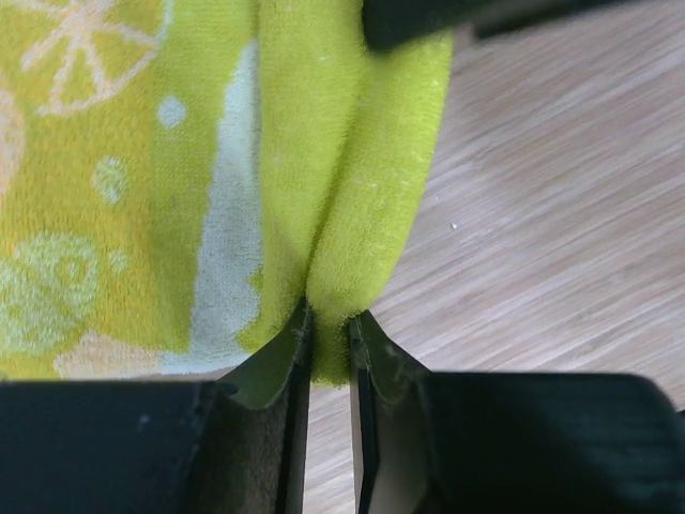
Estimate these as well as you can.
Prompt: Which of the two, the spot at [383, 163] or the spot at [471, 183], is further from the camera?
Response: The spot at [471, 183].

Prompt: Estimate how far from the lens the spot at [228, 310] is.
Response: 6 in.

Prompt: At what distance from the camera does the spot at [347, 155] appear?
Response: 5 in.

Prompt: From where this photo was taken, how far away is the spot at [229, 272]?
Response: 6 in.

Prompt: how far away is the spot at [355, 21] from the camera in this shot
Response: 5 in.

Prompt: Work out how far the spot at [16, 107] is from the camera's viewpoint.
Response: 5 in.

